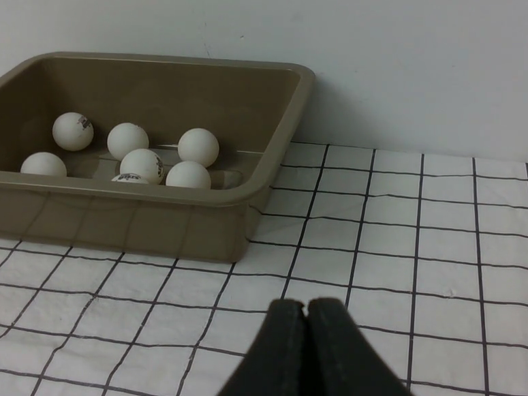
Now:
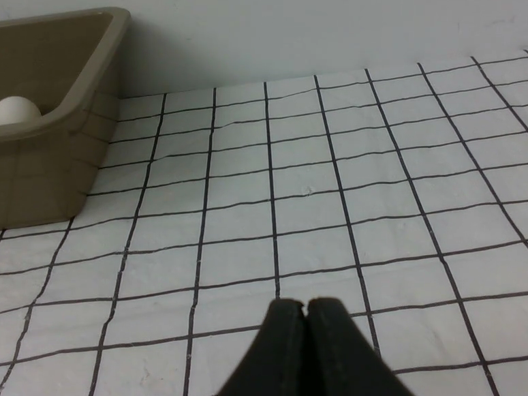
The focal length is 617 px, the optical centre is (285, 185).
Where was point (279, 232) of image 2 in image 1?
[416, 332]
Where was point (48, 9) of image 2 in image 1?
[243, 55]
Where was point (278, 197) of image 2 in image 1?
[419, 292]
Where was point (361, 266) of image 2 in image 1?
[490, 394]
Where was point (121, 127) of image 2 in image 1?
[284, 172]
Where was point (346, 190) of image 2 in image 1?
[487, 303]
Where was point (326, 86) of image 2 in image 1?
[483, 174]
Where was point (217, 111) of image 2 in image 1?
[373, 177]
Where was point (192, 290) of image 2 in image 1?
hidden
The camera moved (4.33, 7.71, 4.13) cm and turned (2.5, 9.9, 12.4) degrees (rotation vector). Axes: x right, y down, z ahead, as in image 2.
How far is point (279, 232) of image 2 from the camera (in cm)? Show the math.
Same point in image 1: (416, 332)
Lens distortion: small
With the camera's turn undone = (416, 332) rotated by (-2.5, -9.9, -12.4) degrees = (340, 337)
Disparity in y = 337 - 232 = 105 px
Pixels from centre = 337 - 185 = 152 px
Depth = (focal length × move down - pixels from centre × move ahead) / disparity = (617 × 7.71 - 152 × 4.13) / 105 = (4757.07 - 627.76) / 105 = 4129.31 / 105 = 39.3 cm
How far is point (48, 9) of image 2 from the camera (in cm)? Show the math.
Same point in image 1: (243, 55)
Lens distortion: small
With the camera's turn undone = (243, 55) rotated by (-2.5, -9.9, -12.4) degrees = (110, 103)
Disparity in y = 103 - 9 = 94 px
Pixels from centre = 103 - 185 = -82 px
Depth = (focal length × move down - pixels from centre × move ahead) / disparity = (617 × 7.71 - (-82) × 4.13) / 94 = (4757.07 - (-338.66)) / 94 = 5095.73 / 94 = 54.2 cm
